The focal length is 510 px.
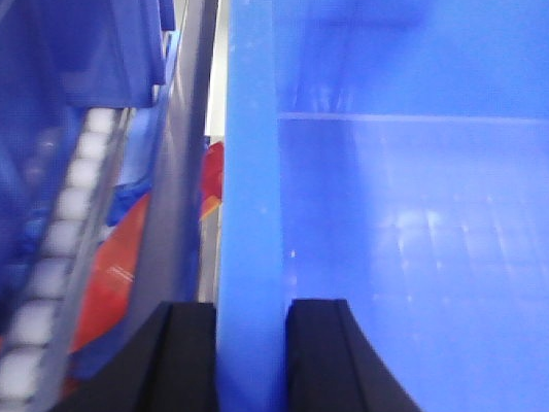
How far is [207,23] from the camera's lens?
564 millimetres

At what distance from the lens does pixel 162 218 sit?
1.238ft

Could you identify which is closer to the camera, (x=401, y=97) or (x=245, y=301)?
(x=245, y=301)

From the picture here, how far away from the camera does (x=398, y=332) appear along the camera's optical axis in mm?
272

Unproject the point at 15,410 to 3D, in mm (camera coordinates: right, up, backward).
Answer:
(-171, -135, -334)

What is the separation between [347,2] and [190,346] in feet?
0.793

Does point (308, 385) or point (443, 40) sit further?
point (443, 40)

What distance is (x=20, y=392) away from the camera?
13.37 inches

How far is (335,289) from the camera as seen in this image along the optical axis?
0.276 meters

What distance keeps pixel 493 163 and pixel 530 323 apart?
0.104 meters

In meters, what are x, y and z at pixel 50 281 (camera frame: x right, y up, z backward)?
(-0.175, -0.059, -0.394)

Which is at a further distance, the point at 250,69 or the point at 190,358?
the point at 250,69

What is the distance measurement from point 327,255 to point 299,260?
0.016 m

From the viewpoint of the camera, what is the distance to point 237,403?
0.327 ft

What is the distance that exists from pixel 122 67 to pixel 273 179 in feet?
1.235

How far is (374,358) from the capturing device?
0.306 feet

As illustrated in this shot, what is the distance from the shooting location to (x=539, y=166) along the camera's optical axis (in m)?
0.342
